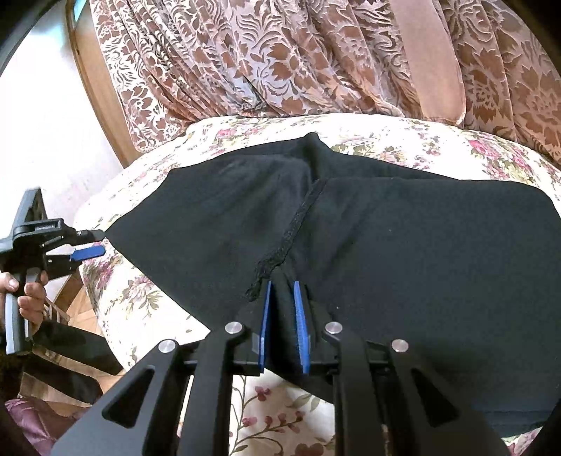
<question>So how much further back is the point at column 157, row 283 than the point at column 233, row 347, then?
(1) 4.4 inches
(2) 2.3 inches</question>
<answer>1</answer>
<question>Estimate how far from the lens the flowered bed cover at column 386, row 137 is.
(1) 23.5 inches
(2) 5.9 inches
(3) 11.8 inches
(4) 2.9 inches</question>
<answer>3</answer>
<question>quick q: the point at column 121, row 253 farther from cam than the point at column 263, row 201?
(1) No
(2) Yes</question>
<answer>2</answer>
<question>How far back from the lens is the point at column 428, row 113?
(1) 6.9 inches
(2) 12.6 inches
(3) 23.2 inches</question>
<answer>2</answer>
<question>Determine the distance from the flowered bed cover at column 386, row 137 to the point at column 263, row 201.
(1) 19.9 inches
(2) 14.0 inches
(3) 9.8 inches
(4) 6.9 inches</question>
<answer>3</answer>
